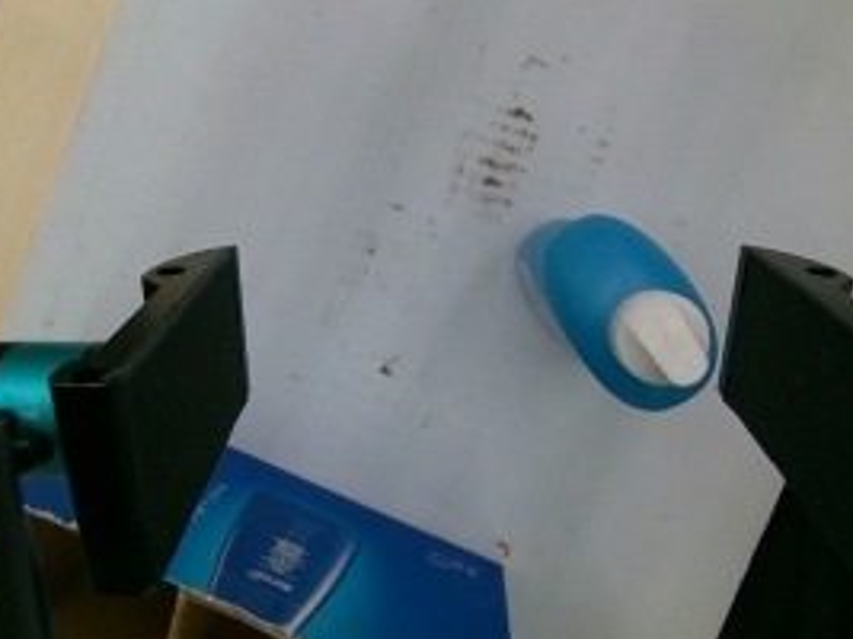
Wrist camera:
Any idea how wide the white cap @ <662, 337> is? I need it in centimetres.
3.1 cm.

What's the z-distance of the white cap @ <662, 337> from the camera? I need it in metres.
0.237 m.

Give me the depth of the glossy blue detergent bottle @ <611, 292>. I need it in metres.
0.260 m.

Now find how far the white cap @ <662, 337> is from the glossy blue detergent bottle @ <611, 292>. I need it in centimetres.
2.9 cm.

